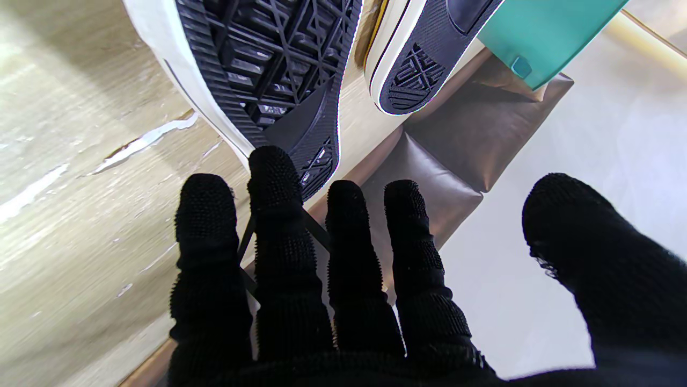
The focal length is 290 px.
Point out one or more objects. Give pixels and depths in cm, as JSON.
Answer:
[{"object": "sole", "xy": [258, 69], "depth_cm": 10.5}]

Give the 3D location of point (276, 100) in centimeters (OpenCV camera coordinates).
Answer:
(-3.1, -3.8, 12.3)

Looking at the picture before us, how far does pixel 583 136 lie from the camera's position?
1.999 ft

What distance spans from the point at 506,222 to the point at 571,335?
0.680 feet

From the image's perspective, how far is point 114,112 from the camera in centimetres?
13.0

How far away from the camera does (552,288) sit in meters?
0.508

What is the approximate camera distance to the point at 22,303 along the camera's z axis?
16.7 cm

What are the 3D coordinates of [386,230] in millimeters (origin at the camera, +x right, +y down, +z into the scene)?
(65, 71, 530)

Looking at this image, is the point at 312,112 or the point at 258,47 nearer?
the point at 258,47

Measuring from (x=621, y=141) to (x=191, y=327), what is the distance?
2.702 ft

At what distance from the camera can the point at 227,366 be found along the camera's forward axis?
0.232ft

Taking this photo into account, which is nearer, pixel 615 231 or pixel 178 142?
pixel 615 231

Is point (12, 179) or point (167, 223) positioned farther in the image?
point (167, 223)

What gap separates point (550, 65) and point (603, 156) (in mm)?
365

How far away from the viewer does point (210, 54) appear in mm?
88

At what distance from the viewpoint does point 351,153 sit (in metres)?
0.477

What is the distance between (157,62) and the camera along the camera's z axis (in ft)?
0.424

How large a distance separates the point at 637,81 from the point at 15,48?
976 millimetres
